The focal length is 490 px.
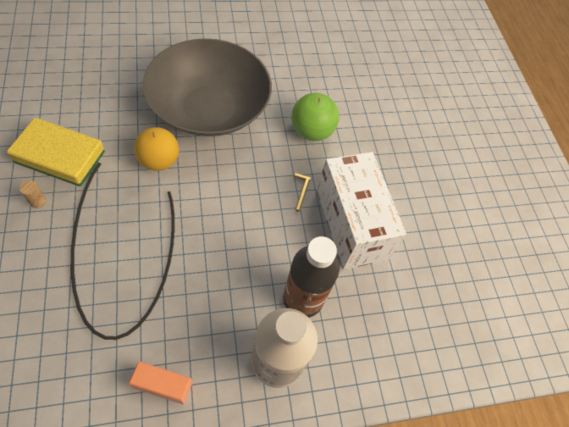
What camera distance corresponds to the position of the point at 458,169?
2.523ft

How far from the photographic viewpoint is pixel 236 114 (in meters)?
0.771

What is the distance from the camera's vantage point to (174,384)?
54.4 cm

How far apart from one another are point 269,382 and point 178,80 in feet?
1.584

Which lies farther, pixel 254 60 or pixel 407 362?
pixel 254 60

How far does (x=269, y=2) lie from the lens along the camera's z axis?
91.6 cm

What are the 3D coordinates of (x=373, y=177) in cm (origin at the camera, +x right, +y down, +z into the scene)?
(11.8, -4.8, 64.6)

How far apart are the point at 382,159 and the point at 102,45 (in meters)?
0.496

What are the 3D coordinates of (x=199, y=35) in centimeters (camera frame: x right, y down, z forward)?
(-14.7, -30.9, 85.6)

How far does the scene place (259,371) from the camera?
0.552 meters

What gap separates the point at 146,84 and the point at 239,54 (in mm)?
157

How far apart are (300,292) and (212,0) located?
610 mm

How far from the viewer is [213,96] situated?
0.786 metres

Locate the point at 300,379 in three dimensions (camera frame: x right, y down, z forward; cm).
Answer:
(1.9, 19.9, 58.9)

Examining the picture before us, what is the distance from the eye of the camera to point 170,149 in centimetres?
67.8

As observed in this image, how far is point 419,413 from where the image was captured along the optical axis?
22.93 inches

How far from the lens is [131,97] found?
2.536 feet

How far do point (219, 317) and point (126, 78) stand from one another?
42.3 cm

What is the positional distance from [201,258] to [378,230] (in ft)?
0.765
